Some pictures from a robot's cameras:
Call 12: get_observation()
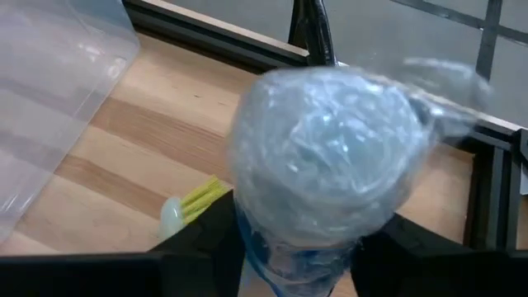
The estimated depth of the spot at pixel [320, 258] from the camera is 7.6 cm.
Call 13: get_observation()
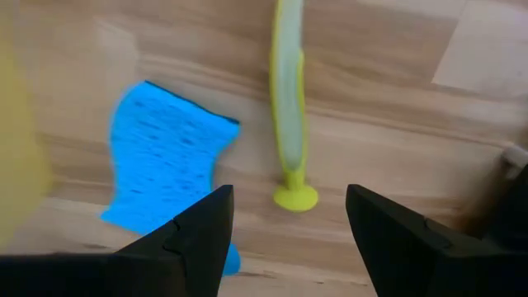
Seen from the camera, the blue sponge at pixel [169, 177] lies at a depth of 17.1 cm.
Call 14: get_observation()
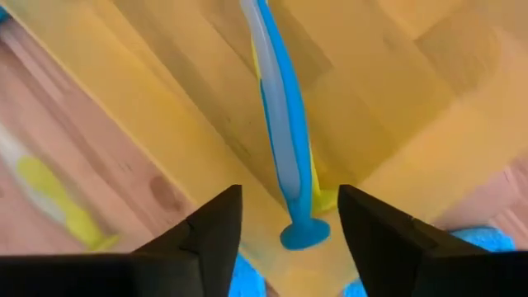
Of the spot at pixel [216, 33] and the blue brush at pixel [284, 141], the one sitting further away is the spot at pixel [216, 33].
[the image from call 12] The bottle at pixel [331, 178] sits 6.6 cm from the camera.
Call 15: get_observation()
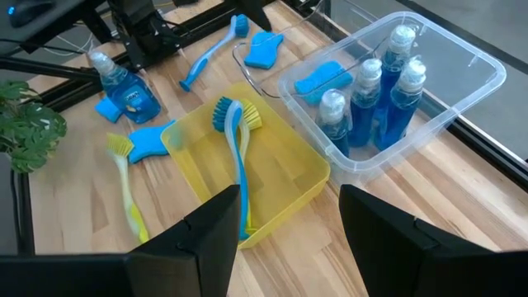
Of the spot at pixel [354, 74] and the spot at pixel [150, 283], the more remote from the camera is the spot at pixel [354, 74].
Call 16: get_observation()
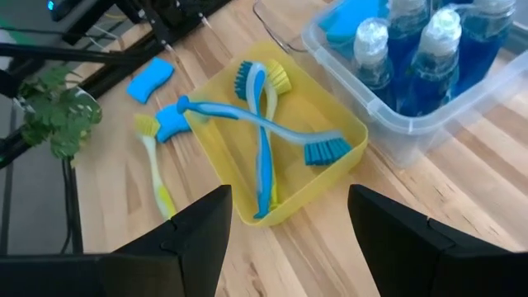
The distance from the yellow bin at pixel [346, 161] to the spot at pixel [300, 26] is 32.2 cm.
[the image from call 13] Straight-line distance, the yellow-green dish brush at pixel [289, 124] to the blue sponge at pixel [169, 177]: 8.3 cm.
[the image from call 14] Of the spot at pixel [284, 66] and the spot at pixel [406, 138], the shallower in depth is the spot at pixel [284, 66].
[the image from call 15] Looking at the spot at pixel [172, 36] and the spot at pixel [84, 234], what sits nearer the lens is the spot at pixel [84, 234].
